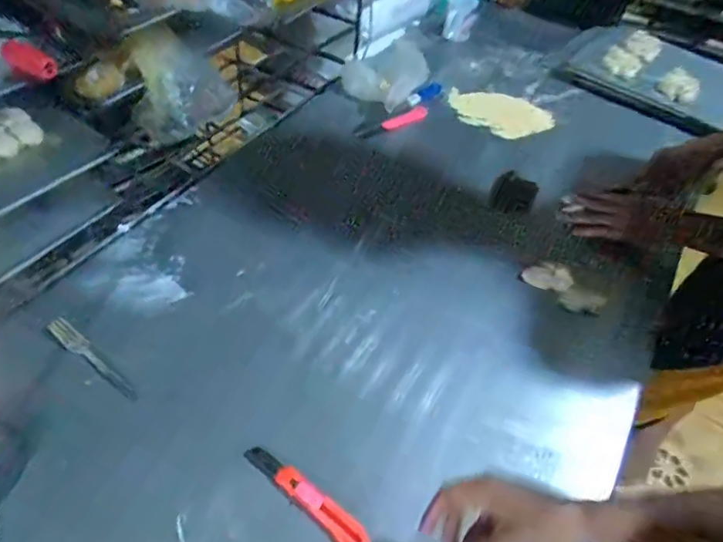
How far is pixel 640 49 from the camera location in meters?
1.214

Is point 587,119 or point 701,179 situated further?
point 587,119

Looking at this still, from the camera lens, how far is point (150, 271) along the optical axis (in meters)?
0.793

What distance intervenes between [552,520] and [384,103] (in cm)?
87.8

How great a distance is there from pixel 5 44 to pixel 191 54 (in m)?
0.279

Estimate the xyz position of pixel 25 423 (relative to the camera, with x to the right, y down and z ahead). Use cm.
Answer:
(-41.6, 18.9, 62.9)

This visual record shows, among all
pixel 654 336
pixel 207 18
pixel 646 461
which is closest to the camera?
pixel 207 18

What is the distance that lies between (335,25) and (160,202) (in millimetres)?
629

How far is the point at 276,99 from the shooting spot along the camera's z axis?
1429 millimetres

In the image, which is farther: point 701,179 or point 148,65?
point 701,179

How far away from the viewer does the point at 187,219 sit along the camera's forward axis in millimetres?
884

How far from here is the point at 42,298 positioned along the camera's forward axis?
72.8 cm

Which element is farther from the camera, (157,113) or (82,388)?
(157,113)

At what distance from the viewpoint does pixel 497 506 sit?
1.633 ft

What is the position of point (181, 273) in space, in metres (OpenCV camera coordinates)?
(-0.282, 0.003, 0.801)

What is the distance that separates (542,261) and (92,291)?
2.284ft

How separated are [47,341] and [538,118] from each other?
102.8 cm

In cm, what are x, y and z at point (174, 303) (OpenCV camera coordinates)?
(-28.0, 4.8, 76.5)

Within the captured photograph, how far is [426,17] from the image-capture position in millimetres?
1338

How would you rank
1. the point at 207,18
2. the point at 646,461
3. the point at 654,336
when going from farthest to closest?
1. the point at 646,461
2. the point at 654,336
3. the point at 207,18

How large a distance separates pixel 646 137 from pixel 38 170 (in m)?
1.234

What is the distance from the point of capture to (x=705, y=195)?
3.048ft

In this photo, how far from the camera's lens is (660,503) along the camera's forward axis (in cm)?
46.0
